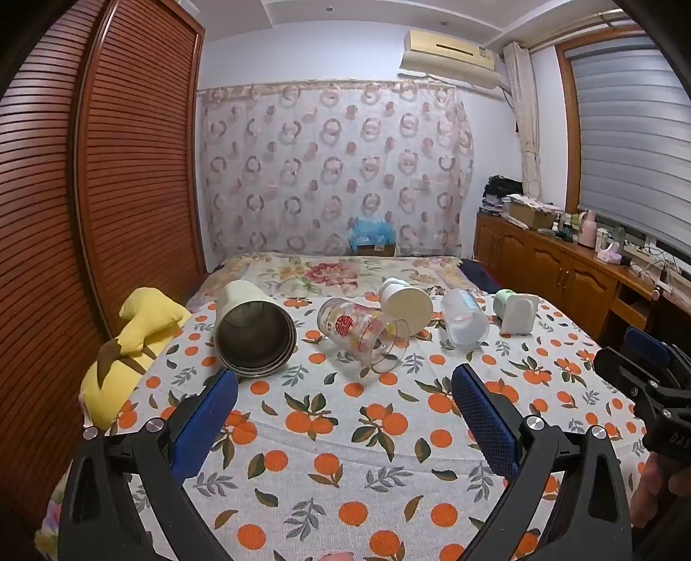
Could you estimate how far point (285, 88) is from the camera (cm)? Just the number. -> 165.4
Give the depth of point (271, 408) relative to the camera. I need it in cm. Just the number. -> 23.9
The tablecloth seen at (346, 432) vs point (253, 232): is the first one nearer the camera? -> Yes
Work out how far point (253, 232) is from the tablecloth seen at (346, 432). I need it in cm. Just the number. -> 219.1
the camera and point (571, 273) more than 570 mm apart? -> Yes
